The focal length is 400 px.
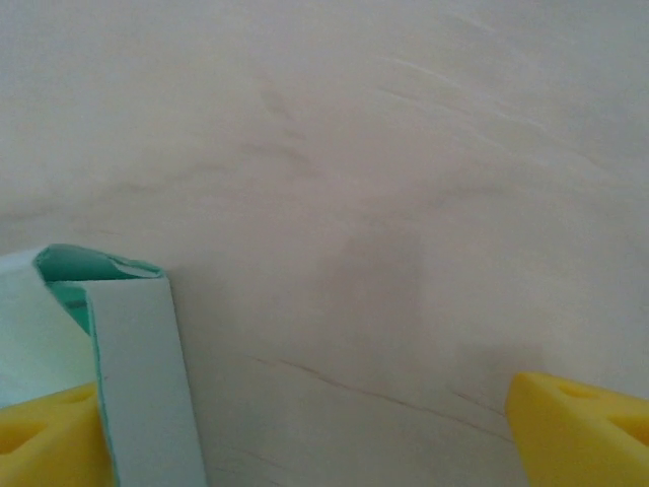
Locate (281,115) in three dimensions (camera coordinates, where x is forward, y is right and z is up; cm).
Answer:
(11.5, -1.1, 3.8)

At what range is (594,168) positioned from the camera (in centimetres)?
10.5

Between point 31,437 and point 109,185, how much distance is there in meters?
0.075

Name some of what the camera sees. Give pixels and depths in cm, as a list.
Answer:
- raised box wall [137,386]: 8.5 cm

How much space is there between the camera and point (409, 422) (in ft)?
0.346

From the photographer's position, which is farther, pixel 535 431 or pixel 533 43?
pixel 533 43

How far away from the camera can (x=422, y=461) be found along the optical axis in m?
0.104

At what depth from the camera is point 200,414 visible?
0.367ft

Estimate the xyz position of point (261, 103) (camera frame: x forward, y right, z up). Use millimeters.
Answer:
(116, -17, 41)

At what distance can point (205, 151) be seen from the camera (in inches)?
4.60

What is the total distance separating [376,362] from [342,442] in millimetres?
24

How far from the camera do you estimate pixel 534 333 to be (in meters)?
0.104

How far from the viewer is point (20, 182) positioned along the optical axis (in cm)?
12.3

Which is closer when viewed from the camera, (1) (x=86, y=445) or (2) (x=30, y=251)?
(1) (x=86, y=445)

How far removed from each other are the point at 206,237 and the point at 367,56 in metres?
0.070

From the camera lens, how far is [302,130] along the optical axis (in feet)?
0.375

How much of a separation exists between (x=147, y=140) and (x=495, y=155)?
100 mm

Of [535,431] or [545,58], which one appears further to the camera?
[545,58]
